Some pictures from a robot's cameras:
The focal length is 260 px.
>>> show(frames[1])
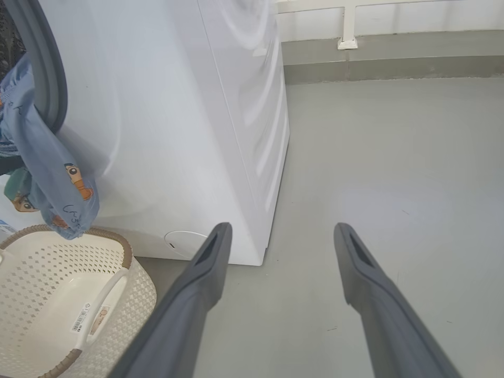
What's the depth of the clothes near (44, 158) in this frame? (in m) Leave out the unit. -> 0.32
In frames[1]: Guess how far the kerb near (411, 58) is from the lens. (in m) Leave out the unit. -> 0.75
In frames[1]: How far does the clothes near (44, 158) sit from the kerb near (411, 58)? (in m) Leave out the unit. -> 0.95
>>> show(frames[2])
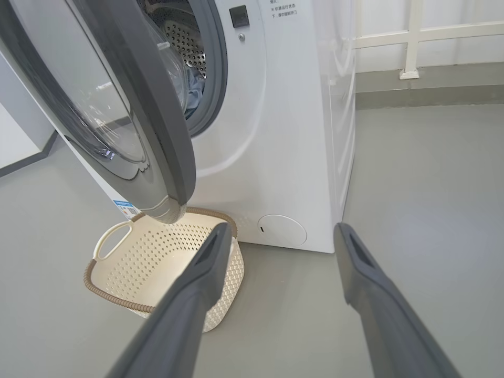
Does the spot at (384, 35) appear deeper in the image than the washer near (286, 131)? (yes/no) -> yes
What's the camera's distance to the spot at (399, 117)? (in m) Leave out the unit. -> 0.86
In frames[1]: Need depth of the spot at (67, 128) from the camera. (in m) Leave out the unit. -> 0.32
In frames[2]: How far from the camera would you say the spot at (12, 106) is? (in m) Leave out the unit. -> 1.31
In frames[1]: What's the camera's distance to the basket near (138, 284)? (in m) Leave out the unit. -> 0.40
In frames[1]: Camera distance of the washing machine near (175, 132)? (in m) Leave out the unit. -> 0.26
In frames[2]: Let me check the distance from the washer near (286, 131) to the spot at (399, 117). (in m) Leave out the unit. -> 0.71
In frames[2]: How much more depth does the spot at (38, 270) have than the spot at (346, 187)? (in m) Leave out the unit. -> 0.17
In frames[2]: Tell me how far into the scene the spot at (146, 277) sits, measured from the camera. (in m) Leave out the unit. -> 0.61
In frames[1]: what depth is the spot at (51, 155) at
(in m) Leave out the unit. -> 0.32
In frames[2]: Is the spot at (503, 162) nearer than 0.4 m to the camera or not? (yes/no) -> no
